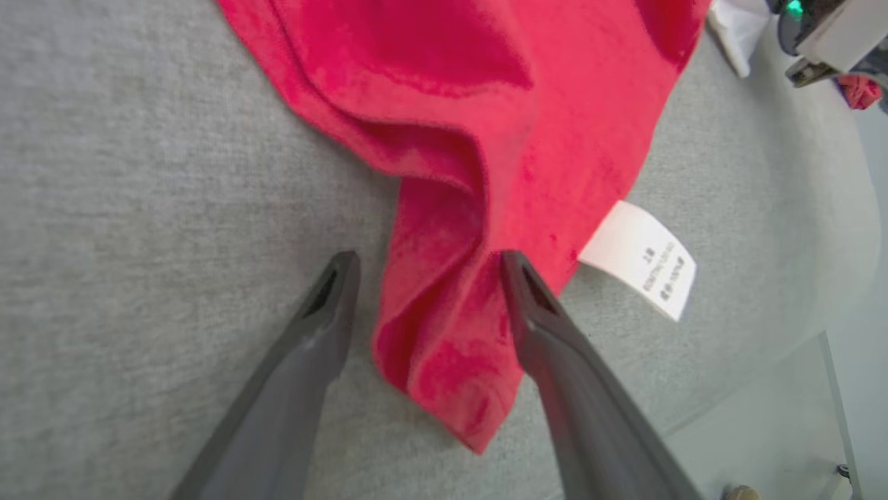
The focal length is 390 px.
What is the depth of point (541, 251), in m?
0.115
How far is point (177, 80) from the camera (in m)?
0.072
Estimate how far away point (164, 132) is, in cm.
7.0
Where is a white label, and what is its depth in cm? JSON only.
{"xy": [638, 260], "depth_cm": 10.8}
